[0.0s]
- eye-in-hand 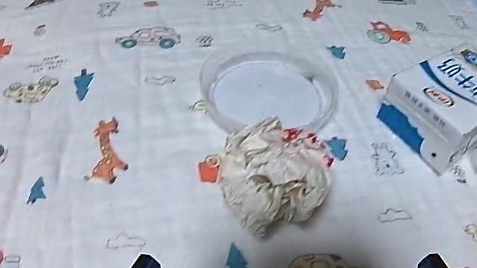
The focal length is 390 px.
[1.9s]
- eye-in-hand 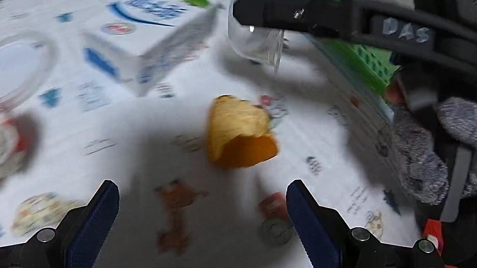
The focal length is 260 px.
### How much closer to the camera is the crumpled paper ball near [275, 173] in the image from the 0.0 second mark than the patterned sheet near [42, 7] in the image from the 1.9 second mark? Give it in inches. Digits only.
1.9

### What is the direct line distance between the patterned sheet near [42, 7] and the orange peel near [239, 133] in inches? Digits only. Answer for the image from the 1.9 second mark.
9.9

